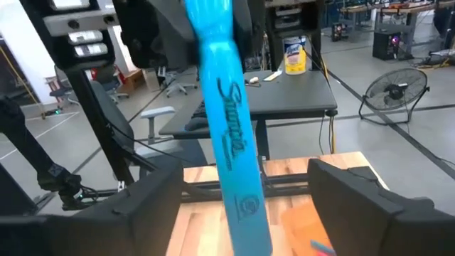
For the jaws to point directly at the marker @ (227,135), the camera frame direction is up.
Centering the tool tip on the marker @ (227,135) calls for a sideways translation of 10 millimetres to the left.
